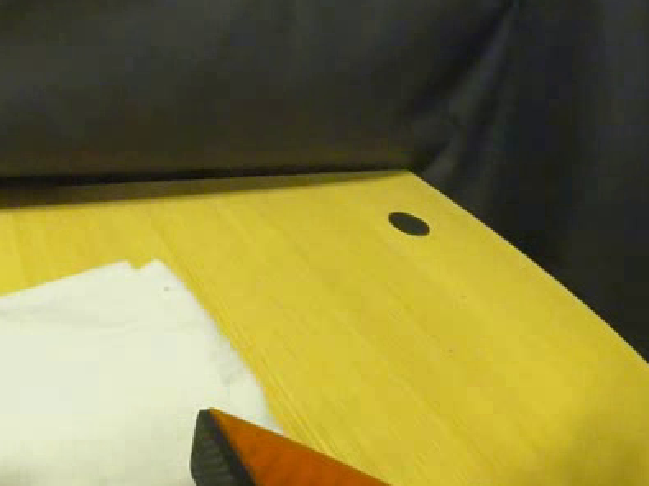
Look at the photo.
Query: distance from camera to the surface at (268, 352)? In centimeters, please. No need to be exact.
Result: 35 centimeters
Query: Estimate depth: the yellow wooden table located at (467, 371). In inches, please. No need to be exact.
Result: 16 inches
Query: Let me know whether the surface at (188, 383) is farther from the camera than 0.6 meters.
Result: no
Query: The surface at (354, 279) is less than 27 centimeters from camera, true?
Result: no
